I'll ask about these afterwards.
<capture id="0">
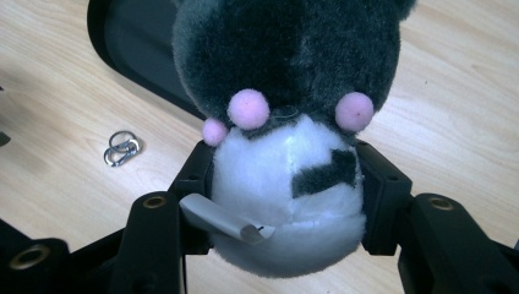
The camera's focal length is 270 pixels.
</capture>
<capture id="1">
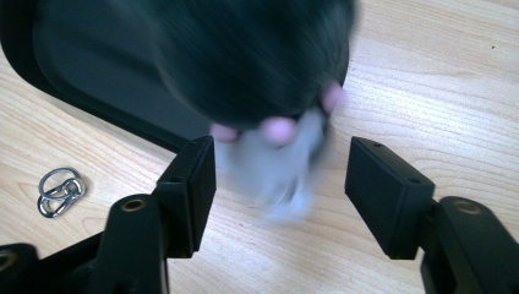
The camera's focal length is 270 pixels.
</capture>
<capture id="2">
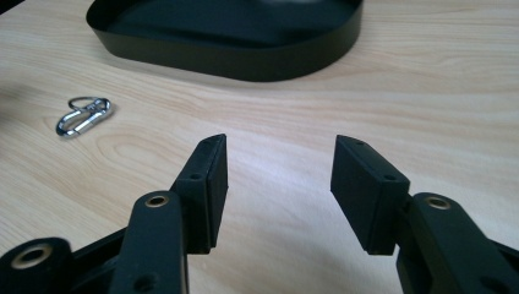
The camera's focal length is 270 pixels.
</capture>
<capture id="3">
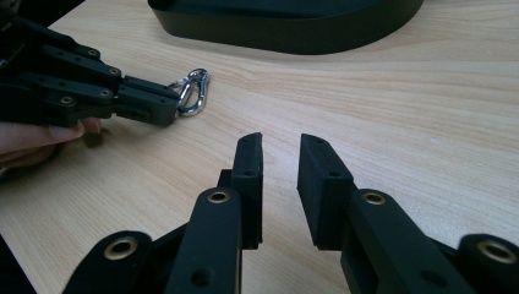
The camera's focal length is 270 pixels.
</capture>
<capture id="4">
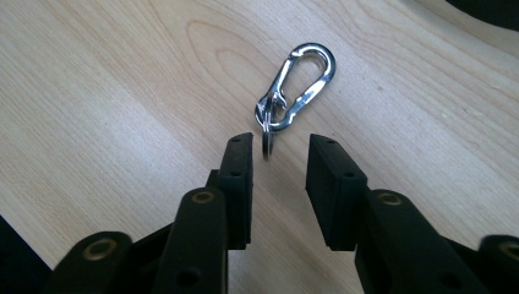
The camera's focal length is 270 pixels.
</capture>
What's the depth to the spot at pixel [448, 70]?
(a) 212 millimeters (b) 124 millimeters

b

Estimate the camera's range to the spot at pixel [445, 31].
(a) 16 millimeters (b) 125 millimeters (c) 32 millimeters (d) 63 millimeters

b

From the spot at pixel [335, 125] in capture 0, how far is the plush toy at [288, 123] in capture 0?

12 millimeters

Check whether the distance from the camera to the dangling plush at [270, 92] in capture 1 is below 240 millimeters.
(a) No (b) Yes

b

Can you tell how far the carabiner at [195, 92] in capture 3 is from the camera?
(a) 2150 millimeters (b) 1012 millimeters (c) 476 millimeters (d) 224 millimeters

d

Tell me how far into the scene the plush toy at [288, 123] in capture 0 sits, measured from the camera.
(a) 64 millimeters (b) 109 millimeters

a

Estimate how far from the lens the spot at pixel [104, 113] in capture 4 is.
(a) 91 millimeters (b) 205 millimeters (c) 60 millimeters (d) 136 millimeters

d

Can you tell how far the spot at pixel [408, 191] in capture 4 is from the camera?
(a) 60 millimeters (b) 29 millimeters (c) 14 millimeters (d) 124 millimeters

d

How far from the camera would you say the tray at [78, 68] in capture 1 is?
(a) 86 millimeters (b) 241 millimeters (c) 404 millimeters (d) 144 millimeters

b

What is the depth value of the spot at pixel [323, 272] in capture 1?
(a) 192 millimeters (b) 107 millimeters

a

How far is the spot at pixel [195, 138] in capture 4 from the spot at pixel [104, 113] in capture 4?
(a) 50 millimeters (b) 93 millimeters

a

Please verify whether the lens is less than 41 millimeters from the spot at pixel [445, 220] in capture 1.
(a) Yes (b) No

b

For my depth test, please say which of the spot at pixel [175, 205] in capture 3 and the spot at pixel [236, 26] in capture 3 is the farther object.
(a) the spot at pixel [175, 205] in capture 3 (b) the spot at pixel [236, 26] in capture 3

b

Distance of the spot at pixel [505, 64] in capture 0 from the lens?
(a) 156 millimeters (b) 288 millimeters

b

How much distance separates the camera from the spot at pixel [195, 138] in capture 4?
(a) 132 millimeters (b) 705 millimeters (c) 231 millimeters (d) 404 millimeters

a

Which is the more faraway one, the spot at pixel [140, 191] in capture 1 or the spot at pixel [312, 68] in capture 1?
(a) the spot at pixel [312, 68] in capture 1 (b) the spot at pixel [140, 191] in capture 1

b

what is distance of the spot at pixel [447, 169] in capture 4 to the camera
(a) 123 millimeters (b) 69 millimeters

a

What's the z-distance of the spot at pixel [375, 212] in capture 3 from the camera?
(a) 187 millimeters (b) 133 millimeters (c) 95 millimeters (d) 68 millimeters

d

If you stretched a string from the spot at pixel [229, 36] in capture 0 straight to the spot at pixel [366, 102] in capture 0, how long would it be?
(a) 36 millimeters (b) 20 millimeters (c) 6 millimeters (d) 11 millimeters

a

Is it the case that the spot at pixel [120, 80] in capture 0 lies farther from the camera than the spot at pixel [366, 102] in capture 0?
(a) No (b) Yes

b

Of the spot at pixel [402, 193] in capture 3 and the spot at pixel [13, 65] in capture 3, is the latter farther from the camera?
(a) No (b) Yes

b

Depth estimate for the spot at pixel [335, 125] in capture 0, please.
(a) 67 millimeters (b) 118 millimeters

a

